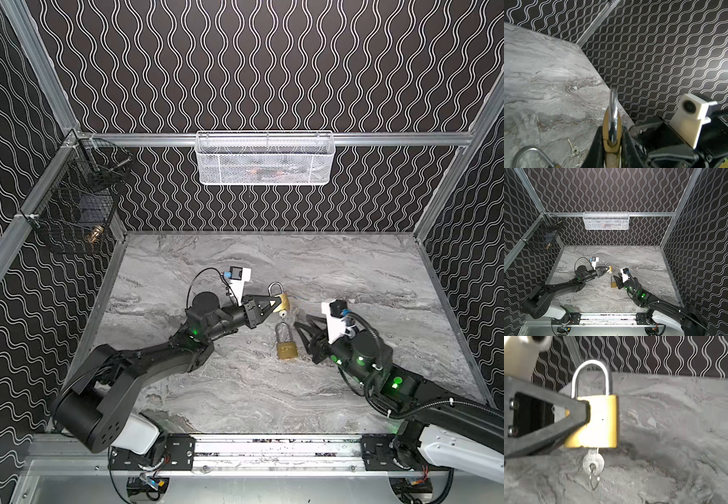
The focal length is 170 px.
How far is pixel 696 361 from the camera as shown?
0.561 m

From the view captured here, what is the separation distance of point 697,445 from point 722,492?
98mm

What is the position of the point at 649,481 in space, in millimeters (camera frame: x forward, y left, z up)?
(331, -64, -109)

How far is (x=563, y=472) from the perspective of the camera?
15.80 inches

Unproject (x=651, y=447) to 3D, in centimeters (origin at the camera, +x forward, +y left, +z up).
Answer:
(38.8, -7.8, -5.8)

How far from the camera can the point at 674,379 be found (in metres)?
0.567

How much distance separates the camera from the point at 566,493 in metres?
0.358

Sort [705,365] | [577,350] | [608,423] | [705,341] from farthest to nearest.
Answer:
[577,350], [705,365], [705,341], [608,423]

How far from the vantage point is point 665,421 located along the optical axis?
438 mm

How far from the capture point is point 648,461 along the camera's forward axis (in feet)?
1.197

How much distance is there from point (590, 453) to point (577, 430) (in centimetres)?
2.1

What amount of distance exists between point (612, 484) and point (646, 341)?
0.487 meters

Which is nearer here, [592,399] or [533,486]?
[592,399]

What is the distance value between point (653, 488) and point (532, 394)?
0.265 metres

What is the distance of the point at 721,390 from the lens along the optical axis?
469mm

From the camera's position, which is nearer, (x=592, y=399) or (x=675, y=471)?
(x=592, y=399)

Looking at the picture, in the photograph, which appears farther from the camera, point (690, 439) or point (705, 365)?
point (705, 365)

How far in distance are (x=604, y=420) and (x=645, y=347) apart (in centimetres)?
57.2

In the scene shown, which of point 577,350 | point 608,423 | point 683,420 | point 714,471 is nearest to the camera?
point 608,423

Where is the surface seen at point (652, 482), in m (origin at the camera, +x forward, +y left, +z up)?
(0.328, -0.068, -0.111)

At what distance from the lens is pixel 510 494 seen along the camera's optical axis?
0.391 m

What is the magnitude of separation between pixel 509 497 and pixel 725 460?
1.512 ft

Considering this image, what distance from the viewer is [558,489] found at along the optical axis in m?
0.369
